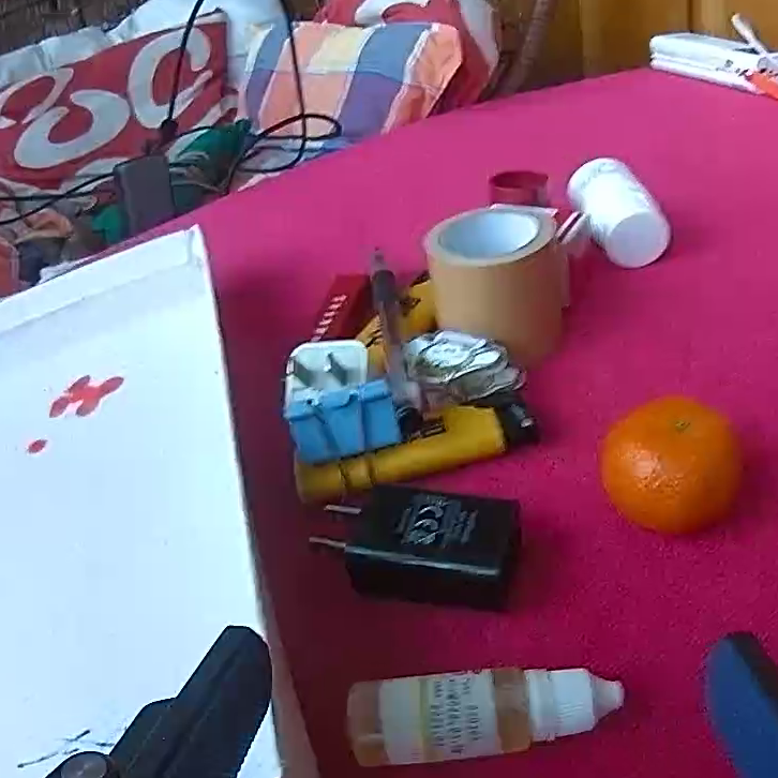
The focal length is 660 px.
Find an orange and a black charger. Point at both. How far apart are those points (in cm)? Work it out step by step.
Orange: at (671, 463), depth: about 17.1 cm
Black charger: at (437, 542), depth: about 16.9 cm
Difference in the image plane: about 6.5 cm
Depth difference = 17.1 - 16.9 = 0.2 cm
Distance = sqrt(difference in the image plane^2 + depth difference^2) = sqrt(6.5^2 + 0.2^2) = 6.5 cm
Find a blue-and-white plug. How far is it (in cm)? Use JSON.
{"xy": [335, 406], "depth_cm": 19.2}
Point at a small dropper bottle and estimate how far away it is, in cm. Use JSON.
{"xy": [472, 713], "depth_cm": 13.8}
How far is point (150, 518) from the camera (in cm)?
20.4
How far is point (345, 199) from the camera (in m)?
0.400
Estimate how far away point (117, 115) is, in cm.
66.0
